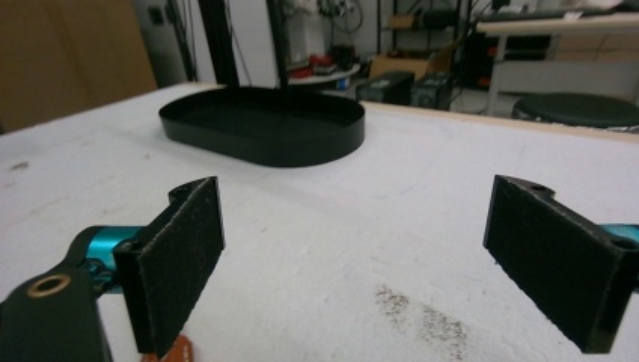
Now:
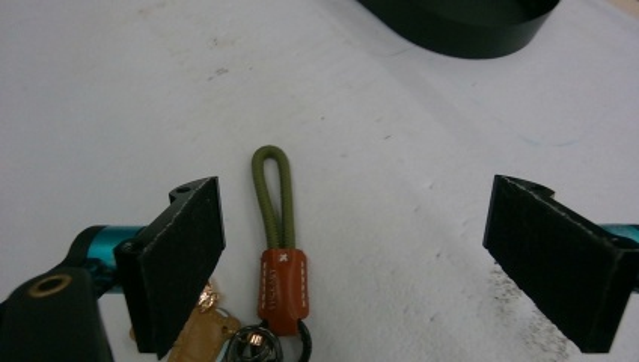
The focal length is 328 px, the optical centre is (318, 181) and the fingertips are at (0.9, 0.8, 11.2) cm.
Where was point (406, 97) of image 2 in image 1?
[275, 200]
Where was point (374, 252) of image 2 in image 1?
[265, 317]
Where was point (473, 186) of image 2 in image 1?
[344, 239]
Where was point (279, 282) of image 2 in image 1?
out of view
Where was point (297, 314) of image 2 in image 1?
out of view
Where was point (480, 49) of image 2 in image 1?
[325, 154]
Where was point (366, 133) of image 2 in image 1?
[245, 232]
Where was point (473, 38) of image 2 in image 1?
[315, 148]
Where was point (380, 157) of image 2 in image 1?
[260, 245]
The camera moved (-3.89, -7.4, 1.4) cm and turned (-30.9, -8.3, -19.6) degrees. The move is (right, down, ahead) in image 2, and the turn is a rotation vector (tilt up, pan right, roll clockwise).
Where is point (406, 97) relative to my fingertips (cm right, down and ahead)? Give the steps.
In image 1: (275, 200)
Lens distortion: small
Corrected for the turn = (275, 200) rotated by (30.9, 8.3, 19.6) degrees = (350, 4)
Shift in y = 4 − 97 = -93 px
Pixels from centre = 4 − 181 = -177 px
Depth = (focal length × move down − pixels from centre × move ahead) ÷ shift = (328 × (-7.4) − (-177) × 1.4) ÷ (-93) = (-2427.2 − (-247.8)) ÷ (-93) = -2179.4 ÷ (-93) = 23.4 cm
Right of the camera = (x − centre x) × depth ÷ focal length = (406 − 318) × 23.4 ÷ 328 = 6.3 cm
Down from the camera = (y − centre y) × depth ÷ focal length = (97 − 181) × 23.4 ÷ 328 = -6.0 cm
Offset = (right, down, depth) − fingertips = (6.3, -6.0, 23.4) − (0.9, 0.8, 11.2) = (5.4, -6.8, 12.2) cm
Would closing now pinch that exact spot? no
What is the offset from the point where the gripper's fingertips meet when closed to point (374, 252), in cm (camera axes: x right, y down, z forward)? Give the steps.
In image 1: (265, 317)
Lens distortion: small
Corrected for the turn = (265, 317) rotated by (30.9, 8.3, 19.6) degrees = (305, 119)
Shift in y = 119 − 252 = -133 px
Pixels from centre = 119 − 181 = -62 px
Depth = (focal length × move down − pixels from centre × move ahead) ÷ shift = (328 × (-7.4) − (-62) × 1.4) ÷ (-133) = (-2427.2 − (-86.8)) ÷ (-133) = -2340.4 ÷ (-133) = 17.6 cm
Right of the camera = (x − centre x) × depth ÷ focal length = (374 − 318) × 17.6 ÷ 328 = 3.0 cm
Down from the camera = (y − centre y) × depth ÷ focal length = (252 − 181) × 17.6 ÷ 328 = 3.8 cm
Offset = (right, down, depth) − fingertips = (3.0, 3.8, 17.6) − (0.9, 0.8, 11.2) = (2.1, 3.0, 6.4) cm
Would closing now pinch that exact spot? no
